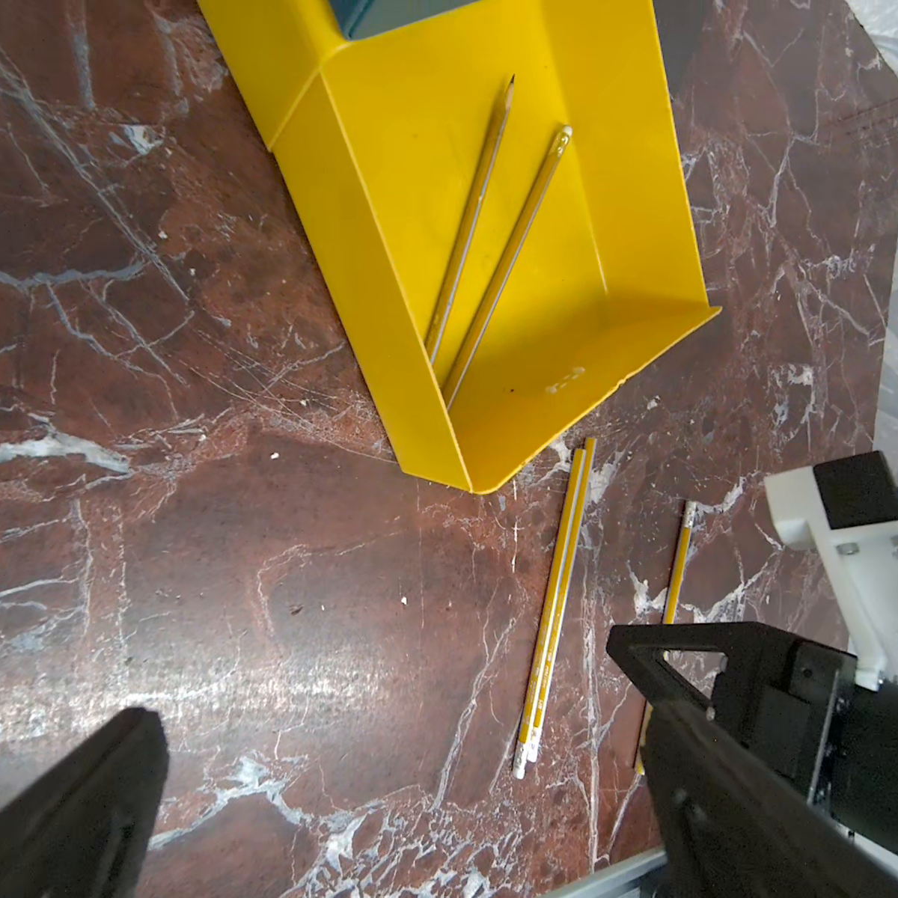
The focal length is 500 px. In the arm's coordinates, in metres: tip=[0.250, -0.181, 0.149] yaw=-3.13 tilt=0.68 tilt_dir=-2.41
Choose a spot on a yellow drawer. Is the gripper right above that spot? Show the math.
Yellow drawer: pixel (606, 233)
Where the gripper would land: (230, 560)
Gap right in the picture ≈ 0.218 m
Gap up in the picture ≈ 0.162 m
Picture right, in the arm's axes = (cos(yaw), sin(yaw)) = (cos(-3.13), sin(-3.13)) = (-1.000, -0.012)
Picture up, in the arm's axes = (-sin(yaw), cos(yaw)) = (0.012, -1.000)
Move = gap right × picture right + gap up × picture up = 0.218 × (-1.000, -0.012) + 0.162 × (0.012, -1.000) = (-0.216, -0.165) m
Target = tip + move = (0.250, -0.181) + (-0.216, -0.165) = (0.034, -0.346) m
Length of the move = √((-0.216)² + (-0.165)²) = 0.272 m
Lined up (within 0.02 m)? 0.272 ≥ 0.02, so no
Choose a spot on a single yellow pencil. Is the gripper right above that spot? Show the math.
Single yellow pencil: pixel (677, 566)
Where the gripper would land: (230, 560)
Gap right in the picture ≈ 0.324 m
Gap up in the picture ≈ -0.046 m
Picture right, in the arm's axes = (cos(yaw), sin(yaw)) = (cos(-3.13), sin(-3.13)) = (-1.000, -0.012)
Picture up, in the arm's axes = (-sin(yaw), cos(yaw)) = (0.012, -1.000)
Move = gap right × picture right + gap up × picture up = 0.324 × (-1.000, -0.012) + (-0.046) × (0.012, -1.000) = (-0.325, 0.042) m
Target = tip + move = (0.250, -0.181) + (-0.325, 0.042) = (-0.075, -0.139) m
Length of the move = √((-0.325)² + 0.042²) = 0.328 m
Lined up (within 0.02 m)? 0.328 ≥ 0.02, so no
